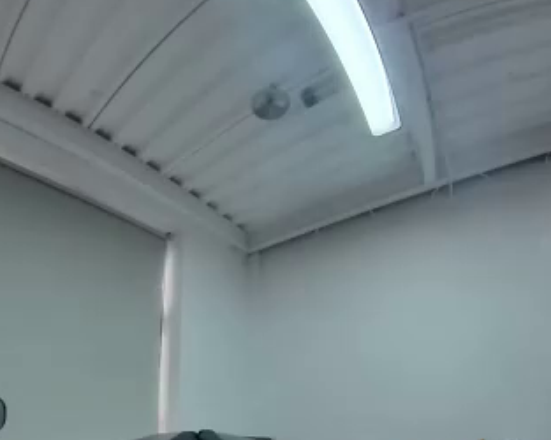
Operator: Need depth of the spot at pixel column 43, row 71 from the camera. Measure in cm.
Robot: ~143.4 centimetres.
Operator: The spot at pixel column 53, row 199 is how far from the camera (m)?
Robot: ~1.727 metres.
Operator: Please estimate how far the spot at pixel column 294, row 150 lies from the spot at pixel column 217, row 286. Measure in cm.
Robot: ~157.7 centimetres.
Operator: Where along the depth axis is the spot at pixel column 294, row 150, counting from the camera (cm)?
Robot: ~258.2 centimetres.
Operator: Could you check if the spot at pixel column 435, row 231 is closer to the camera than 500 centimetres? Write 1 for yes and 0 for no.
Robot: 1
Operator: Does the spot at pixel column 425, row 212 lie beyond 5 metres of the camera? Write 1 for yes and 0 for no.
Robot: 0
